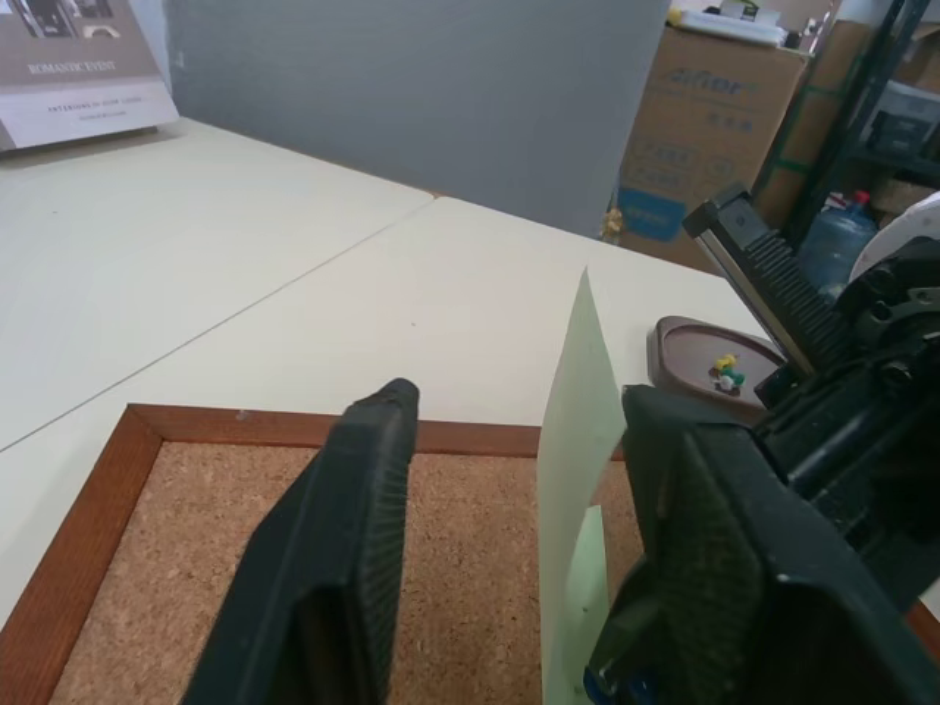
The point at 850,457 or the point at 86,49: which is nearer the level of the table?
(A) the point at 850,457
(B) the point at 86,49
(B) the point at 86,49
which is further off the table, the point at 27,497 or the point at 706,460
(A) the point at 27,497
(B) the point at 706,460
(B) the point at 706,460
